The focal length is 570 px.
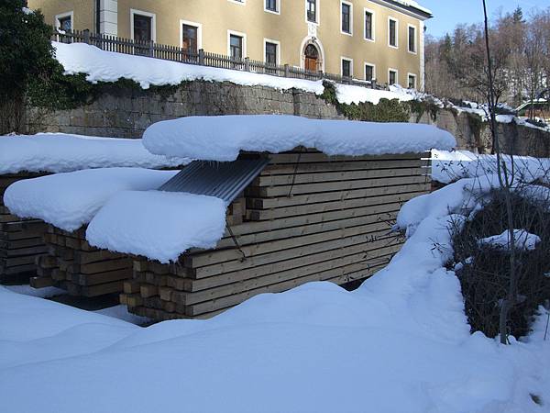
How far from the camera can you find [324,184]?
852cm

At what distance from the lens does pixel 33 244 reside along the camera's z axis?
365 inches

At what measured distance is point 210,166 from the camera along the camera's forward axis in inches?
307

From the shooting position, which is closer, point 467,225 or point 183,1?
point 467,225

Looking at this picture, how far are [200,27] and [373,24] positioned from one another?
15040mm

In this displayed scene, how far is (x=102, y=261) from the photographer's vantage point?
7.97 m

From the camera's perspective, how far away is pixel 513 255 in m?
4.07

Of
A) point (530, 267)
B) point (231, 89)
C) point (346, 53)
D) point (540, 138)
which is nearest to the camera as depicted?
point (530, 267)

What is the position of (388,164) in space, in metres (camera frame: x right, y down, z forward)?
(1.96, -0.72, 9.87)

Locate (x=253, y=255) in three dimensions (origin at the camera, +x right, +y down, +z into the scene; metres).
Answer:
(-0.28, 0.64, 7.43)

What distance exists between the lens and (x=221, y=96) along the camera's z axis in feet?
55.4

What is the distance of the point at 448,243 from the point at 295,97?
15.1 meters

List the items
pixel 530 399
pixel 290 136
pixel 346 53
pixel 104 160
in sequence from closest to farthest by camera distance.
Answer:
pixel 530 399 → pixel 290 136 → pixel 104 160 → pixel 346 53

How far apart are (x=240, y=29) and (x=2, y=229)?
59.6 ft

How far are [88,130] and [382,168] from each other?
734 cm

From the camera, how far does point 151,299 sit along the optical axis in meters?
6.95

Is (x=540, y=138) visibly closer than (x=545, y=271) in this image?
No

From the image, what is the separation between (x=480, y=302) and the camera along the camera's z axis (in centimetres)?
468

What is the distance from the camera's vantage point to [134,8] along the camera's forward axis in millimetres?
20562

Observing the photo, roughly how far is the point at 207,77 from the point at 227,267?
10.5 m

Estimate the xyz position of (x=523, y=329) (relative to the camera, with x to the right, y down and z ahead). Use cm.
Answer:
(208, 102, 477)

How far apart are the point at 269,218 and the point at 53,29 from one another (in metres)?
8.85

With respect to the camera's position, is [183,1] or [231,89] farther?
[183,1]
